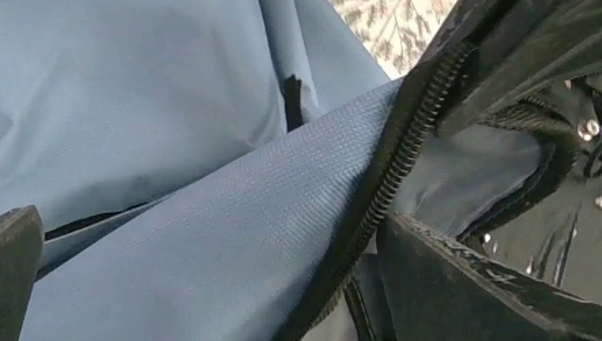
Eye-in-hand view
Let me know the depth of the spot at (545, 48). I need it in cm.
14.0 centimetres.

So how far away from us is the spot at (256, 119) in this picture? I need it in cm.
Its depth is about 28.8 centimetres.

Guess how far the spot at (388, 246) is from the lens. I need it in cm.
I'd estimate 14.2 centimetres.

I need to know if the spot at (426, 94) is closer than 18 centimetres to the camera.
Yep

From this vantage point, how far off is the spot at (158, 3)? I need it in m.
The camera is 0.289 metres from the spot at (158, 3).

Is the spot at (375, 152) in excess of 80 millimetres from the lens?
Yep

